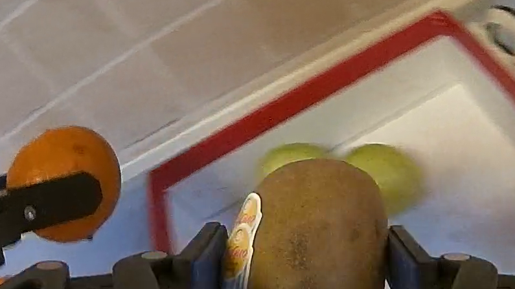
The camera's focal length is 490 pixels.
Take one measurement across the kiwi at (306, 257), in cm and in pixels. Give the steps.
Real size ≈ 4.2 cm
Edges: (227, 245), (386, 271)
Size in the image = √((386 - 227)² + (271 - 245)²) = 161 px
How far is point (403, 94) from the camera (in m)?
0.326
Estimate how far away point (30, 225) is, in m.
0.156
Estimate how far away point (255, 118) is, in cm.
30.6
